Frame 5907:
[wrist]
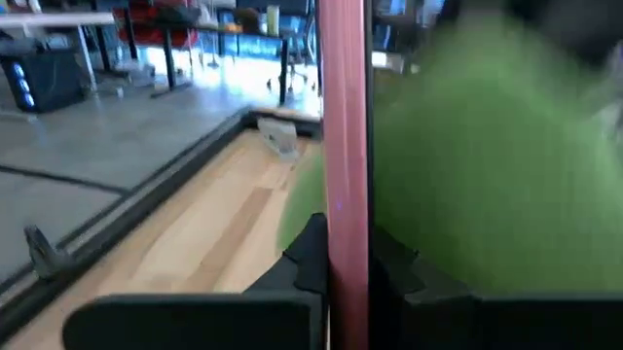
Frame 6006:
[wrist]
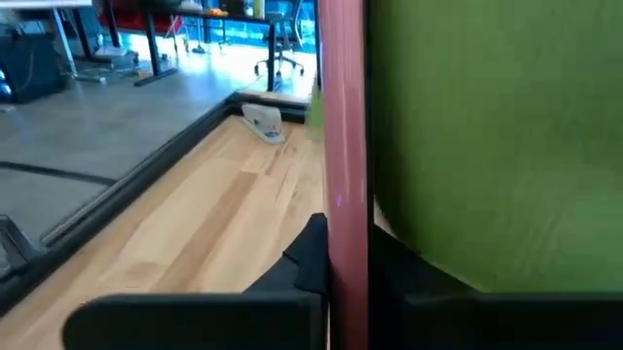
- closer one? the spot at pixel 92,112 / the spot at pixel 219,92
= spot at pixel 92,112
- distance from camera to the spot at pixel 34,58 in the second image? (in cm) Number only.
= 246.5
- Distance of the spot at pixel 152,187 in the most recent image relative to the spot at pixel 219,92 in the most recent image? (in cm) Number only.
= 277.7
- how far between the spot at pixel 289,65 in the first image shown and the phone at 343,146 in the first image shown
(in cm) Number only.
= 335.2
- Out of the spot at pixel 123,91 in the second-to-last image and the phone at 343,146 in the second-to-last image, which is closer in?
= phone at 343,146 in the second-to-last image
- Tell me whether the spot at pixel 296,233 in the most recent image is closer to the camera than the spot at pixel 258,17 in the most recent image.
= yes
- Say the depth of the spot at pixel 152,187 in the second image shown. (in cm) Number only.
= 41.1
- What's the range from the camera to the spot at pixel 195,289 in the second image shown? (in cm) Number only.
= 28.5
